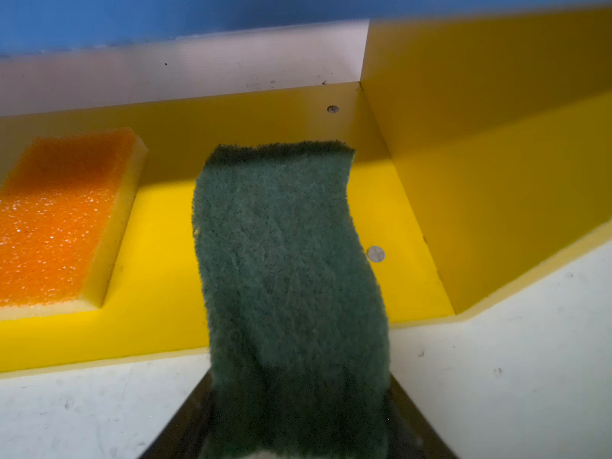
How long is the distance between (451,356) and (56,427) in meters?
0.19

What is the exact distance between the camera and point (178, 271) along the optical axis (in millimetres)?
142

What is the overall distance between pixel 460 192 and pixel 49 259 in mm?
199

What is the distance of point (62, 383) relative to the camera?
0.412 feet

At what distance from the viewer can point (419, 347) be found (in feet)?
0.44

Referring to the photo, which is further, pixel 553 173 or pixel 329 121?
pixel 329 121

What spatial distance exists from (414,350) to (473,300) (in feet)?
0.12

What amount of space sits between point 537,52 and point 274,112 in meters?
0.17

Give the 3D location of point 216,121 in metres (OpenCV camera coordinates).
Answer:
(-0.073, -0.083, 0.207)

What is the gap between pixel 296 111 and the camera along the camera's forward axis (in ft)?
0.70

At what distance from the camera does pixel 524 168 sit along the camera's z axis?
8.5 centimetres

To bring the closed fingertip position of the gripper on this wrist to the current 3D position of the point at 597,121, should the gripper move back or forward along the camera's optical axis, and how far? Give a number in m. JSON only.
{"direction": "back", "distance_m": 0.032}

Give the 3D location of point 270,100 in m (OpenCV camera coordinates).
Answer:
(-0.031, -0.105, 0.222)

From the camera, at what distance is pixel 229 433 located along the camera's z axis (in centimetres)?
7.3

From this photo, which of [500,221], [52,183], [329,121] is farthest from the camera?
[329,121]

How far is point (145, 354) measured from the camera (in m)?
0.12

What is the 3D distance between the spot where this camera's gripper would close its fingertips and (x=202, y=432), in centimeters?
3.5

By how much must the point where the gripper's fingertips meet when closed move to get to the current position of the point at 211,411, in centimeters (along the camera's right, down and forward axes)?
(-2.4, 0.0, -2.0)

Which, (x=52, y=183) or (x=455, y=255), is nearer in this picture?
(x=455, y=255)

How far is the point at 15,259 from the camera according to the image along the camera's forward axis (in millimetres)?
126

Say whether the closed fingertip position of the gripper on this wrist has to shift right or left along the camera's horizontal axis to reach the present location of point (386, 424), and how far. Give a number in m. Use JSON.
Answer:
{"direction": "right", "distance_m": 0.027}

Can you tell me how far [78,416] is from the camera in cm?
11.9

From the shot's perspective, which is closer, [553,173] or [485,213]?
[553,173]

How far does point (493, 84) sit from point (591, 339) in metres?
0.14

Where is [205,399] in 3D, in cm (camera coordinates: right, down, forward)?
(-2.9, 4.5, 7.4)

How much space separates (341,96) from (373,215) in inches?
4.67

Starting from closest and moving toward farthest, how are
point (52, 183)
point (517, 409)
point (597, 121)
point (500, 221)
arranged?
1. point (597, 121)
2. point (500, 221)
3. point (517, 409)
4. point (52, 183)
